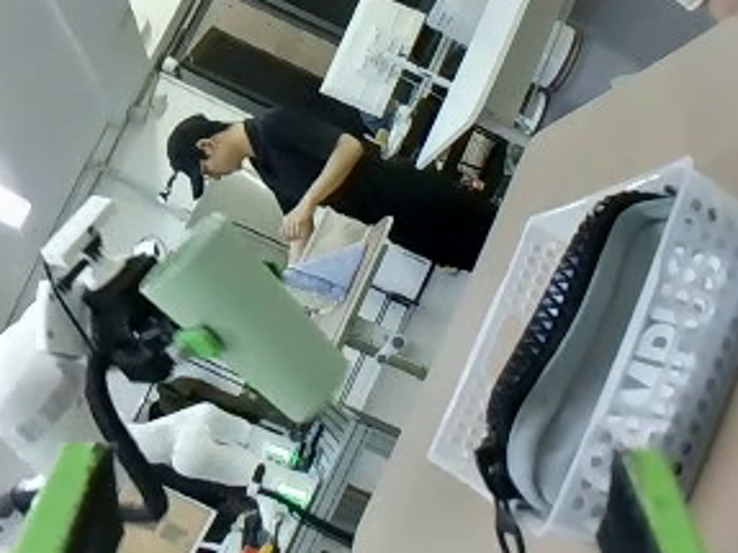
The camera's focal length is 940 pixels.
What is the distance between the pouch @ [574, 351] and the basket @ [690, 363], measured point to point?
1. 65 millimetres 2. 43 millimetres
1
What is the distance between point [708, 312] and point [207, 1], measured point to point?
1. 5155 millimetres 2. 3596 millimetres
1
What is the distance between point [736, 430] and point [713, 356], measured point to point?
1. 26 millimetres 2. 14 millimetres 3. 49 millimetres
3
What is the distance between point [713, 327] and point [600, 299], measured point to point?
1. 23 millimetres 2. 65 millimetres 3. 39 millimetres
2
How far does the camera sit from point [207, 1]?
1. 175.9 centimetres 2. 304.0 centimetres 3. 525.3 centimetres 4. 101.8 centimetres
3
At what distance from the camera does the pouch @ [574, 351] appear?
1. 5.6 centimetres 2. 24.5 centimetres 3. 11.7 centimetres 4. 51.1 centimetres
4
